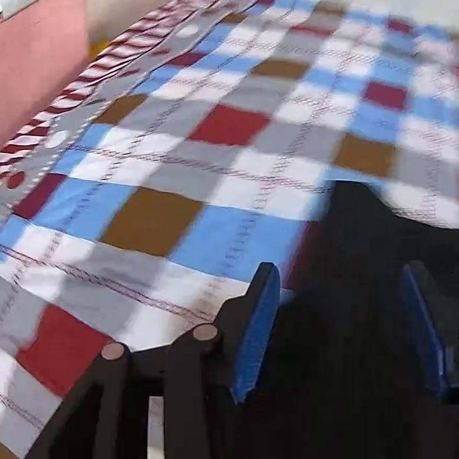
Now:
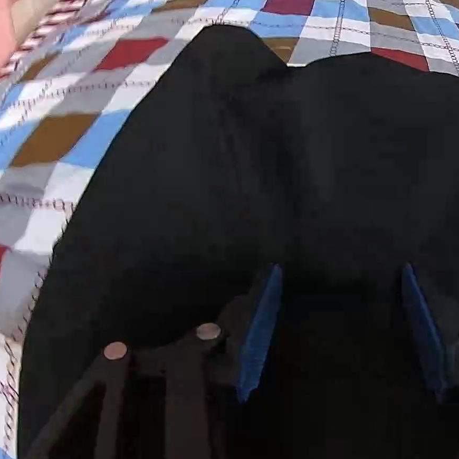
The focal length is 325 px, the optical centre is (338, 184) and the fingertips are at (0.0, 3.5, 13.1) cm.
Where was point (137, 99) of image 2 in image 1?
[248, 198]
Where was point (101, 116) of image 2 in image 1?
[207, 208]
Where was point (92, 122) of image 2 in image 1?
[198, 212]
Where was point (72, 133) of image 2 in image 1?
[174, 221]
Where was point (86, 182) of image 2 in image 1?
[203, 290]
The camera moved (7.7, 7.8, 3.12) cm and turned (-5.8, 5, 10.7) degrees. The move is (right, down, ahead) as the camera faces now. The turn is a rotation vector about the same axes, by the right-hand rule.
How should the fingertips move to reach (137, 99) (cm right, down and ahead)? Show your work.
In image 1: (248, 198)
Lens distortion: too large to triangulate
Depth by eye ≈ 24.7 cm
Right of the camera ≈ -18.2 cm
Down from the camera ≈ -7.7 cm
Offset = (right, down, depth) - fingertips = (-18.2, -7.7, 24.7) - (0.0, 3.5, 13.1) = (-18.2, -11.2, 11.6) cm
Between the fingers? no
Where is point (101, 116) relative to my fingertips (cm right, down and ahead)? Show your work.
In image 1: (207, 208)
Lens distortion: too large to triangulate
Depth by eye ≈ 22.5 cm
Right of the camera ≈ -20.8 cm
Down from the camera ≈ -5.9 cm
Offset = (right, down, depth) - fingertips = (-20.8, -5.9, 22.5) - (0.0, 3.5, 13.1) = (-20.8, -9.4, 9.4) cm
Between the fingers? no
